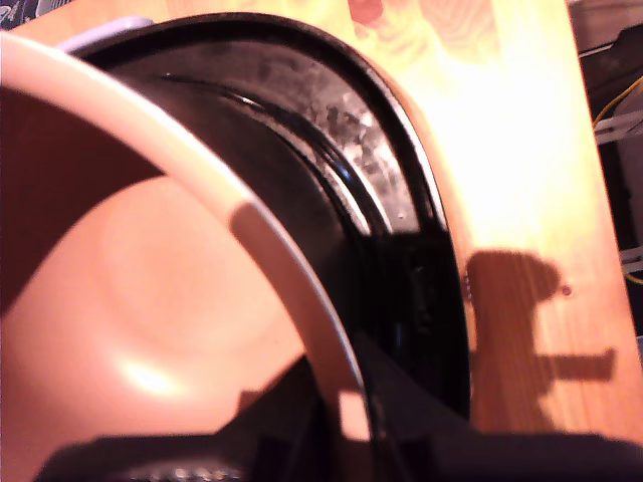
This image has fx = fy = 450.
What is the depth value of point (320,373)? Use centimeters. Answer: 9.1 cm or so.
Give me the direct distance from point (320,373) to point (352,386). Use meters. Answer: About 0.007 m.
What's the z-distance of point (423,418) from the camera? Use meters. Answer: It's 0.083 m away.
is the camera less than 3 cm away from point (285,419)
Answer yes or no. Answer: no
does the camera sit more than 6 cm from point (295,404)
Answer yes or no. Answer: yes
